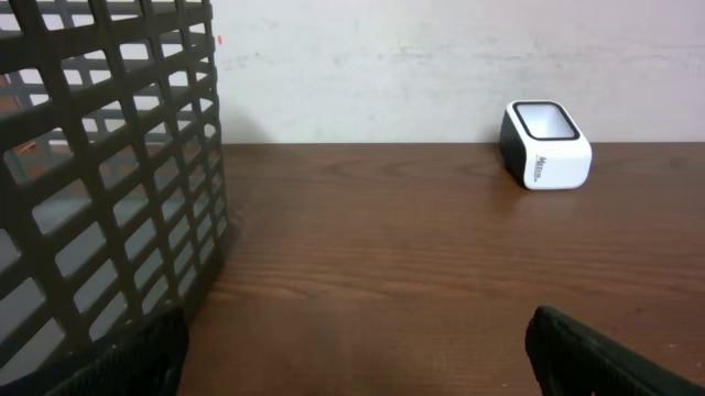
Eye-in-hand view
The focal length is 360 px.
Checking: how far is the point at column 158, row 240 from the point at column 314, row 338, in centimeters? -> About 14.1 cm
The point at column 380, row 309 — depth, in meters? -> About 0.313 m
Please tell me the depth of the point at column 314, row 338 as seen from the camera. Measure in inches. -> About 11.4 in
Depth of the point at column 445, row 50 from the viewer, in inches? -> About 21.3 in
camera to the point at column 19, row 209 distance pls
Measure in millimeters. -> About 128 mm
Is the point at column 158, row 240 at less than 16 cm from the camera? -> No
